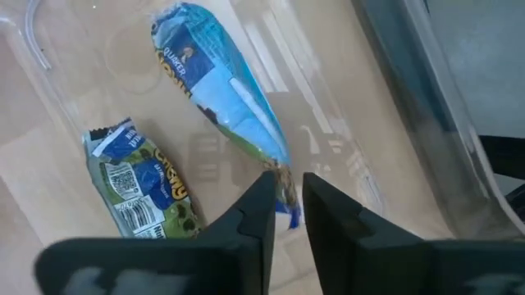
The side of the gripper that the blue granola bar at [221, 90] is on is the left.
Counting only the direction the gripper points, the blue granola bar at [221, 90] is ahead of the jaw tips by 3 centimetres.
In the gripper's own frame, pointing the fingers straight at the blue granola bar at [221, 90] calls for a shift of 3 centimetres to the left and 4 centimetres up.
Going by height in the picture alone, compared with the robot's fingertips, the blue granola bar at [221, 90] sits higher.
